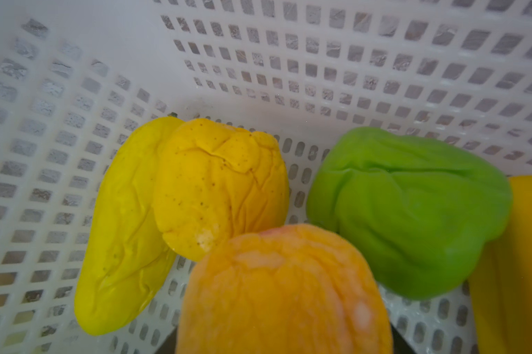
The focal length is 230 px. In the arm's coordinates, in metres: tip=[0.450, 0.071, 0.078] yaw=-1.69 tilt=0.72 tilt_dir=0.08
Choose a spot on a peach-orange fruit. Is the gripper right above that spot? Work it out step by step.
Peach-orange fruit: at (282, 305)
Going straight down, the gripper lands at: (279, 306)
Offset right in the picture ≈ 0.008 m
Offset up in the picture ≈ 0.010 m
Picture right, in the arm's axes = (cos(yaw), sin(yaw)) = (cos(-1.69), sin(-1.69)) = (-0.119, -0.993)
Picture up, in the arm's axes = (-sin(yaw), cos(yaw)) = (0.993, -0.119)
Move = offset right × picture right + offset up × picture up = 0.008 × (-0.119, -0.993) + 0.010 × (0.993, -0.119) = (0.009, -0.009) m
Target = tip + move = (0.450, 0.071) + (0.009, -0.009) = (0.459, 0.062) m
Distance to move = √(0.009² + (-0.009)²) = 0.013 m
Lined up (within 0.02 m)? 0.013 < 0.02, so yes
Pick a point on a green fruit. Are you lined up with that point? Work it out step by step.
Green fruit: at (408, 212)
Going straight down, the gripper lands at: (279, 306)
Offset right in the picture ≈ 0.047 m
Offset up in the picture ≈ 0.033 m
Picture right, in the arm's axes = (cos(yaw), sin(yaw)) = (cos(-1.69), sin(-1.69)) = (-0.119, -0.993)
Picture up, in the arm's axes = (-sin(yaw), cos(yaw)) = (0.993, -0.119)
Move = offset right × picture right + offset up × picture up = 0.047 × (-0.119, -0.993) + 0.033 × (0.993, -0.119) = (0.027, -0.051) m
Target = tip + move = (0.450, 0.071) + (0.027, -0.051) = (0.477, 0.020) m
Distance to move = √(0.027² + (-0.051)²) = 0.058 m
Lined up (within 0.02 m)? 0.058 ≥ 0.02, so no
